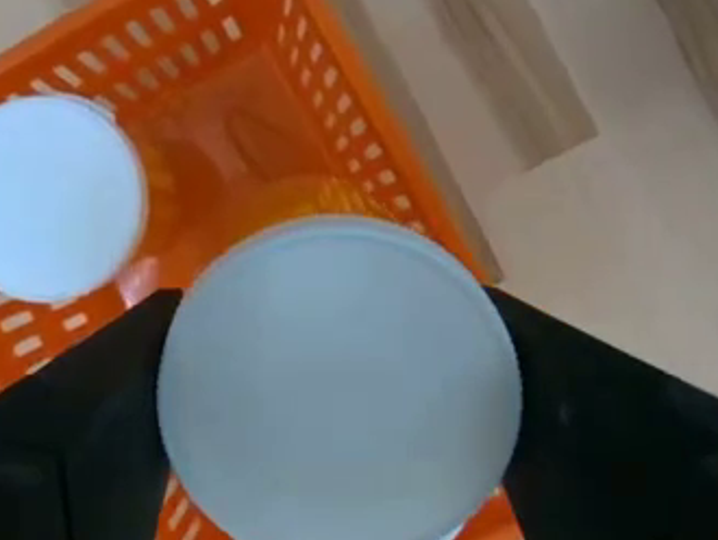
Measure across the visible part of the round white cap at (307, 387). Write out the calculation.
Real size: about 4.4 cm
Edge pixels: (163, 367), (518, 417)
Size in pixels = sqrt((518 - 163)^2 + (417 - 367)^2) = 359 px
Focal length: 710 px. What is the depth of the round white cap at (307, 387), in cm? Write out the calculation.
Distance = focal length * real size / size in pixels = 710 * 4.4 / 359 = 8.7 cm
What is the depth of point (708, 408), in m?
0.067
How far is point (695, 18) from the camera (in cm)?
20.3
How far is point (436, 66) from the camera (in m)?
0.210
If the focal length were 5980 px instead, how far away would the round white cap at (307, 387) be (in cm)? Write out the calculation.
Distance = focal length * real size / size in pixels = 5980 * 4.4 / 359 = 73.3 cm
